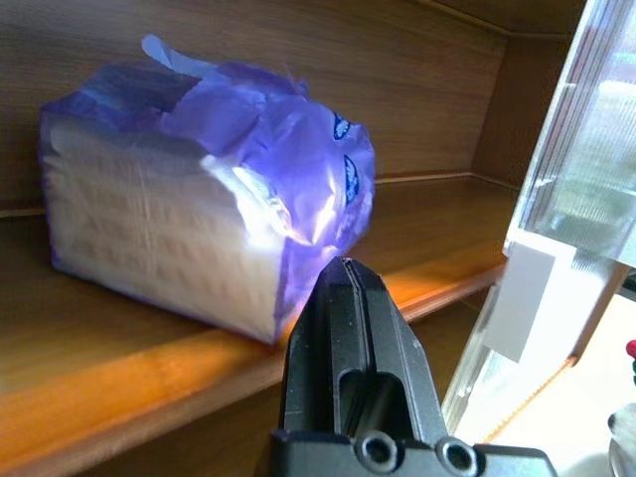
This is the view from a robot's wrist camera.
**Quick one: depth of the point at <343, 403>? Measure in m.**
The estimated depth of the point at <343, 403> from the camera is 0.067 m.

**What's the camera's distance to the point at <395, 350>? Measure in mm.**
The point at <395, 350> lies at roughly 72 mm from the camera.

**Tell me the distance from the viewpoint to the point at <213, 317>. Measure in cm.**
The point at <213, 317> has a depth from the camera of 13.4 cm.

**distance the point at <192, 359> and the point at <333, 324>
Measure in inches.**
A straight line from the point at <192, 359> to the point at <333, 324> would be 2.4 in long.

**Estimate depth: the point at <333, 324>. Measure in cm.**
The estimated depth of the point at <333, 324> from the camera is 7.5 cm.

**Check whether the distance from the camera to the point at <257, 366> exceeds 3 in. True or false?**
true

